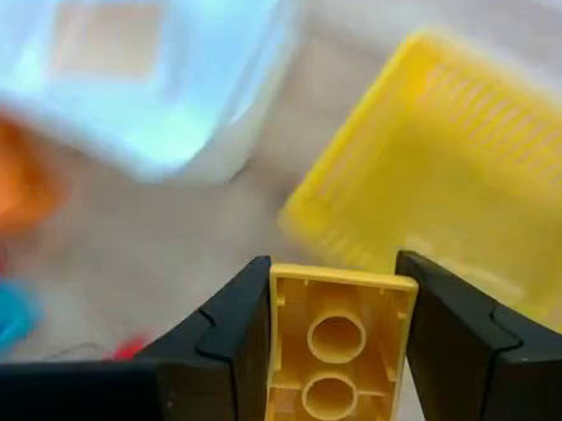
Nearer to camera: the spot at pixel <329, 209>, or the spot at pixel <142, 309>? spot at pixel <329, 209>
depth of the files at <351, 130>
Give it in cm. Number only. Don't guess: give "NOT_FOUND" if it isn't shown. NOT_FOUND
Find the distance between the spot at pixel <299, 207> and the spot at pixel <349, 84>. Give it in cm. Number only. 10.2
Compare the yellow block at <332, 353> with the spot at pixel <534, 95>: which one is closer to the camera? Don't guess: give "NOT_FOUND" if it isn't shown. yellow block at <332, 353>
